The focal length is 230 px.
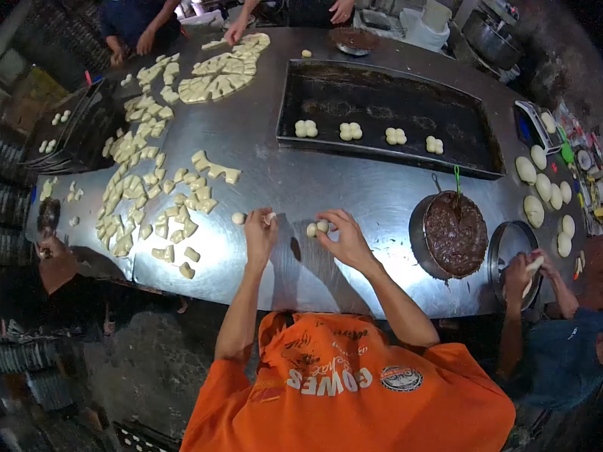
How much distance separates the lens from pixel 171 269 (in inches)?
22.69

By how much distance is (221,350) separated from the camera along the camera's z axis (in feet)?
1.213

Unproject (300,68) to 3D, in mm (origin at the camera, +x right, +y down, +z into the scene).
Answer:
(2, -564, 695)

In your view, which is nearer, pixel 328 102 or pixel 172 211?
pixel 172 211

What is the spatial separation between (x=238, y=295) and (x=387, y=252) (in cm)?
39.4

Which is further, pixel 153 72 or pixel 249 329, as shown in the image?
pixel 153 72

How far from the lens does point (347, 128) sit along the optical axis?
647 millimetres

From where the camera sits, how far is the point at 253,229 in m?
0.511

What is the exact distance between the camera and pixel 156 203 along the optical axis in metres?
0.622

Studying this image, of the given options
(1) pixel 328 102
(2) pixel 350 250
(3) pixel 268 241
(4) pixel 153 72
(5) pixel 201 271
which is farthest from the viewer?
(4) pixel 153 72

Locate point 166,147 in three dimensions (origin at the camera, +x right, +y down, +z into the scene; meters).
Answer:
(-0.461, -0.275, 0.665)

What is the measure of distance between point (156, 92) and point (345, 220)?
3.084ft

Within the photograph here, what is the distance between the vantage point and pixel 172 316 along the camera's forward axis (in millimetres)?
1287

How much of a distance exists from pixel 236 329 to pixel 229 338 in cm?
2.5

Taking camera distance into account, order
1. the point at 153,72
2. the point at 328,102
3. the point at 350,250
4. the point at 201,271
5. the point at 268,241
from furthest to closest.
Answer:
1. the point at 153,72
2. the point at 328,102
3. the point at 201,271
4. the point at 268,241
5. the point at 350,250

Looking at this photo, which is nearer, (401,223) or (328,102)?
(401,223)

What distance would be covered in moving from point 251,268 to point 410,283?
426 millimetres

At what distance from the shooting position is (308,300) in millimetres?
569

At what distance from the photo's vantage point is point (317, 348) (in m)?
0.342

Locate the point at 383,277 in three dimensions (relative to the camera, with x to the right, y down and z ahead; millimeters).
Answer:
(156, 96, 413)

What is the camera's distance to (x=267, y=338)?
1.573 ft

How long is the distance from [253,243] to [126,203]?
51.1 centimetres

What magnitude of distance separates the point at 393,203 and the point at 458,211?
0.209 metres
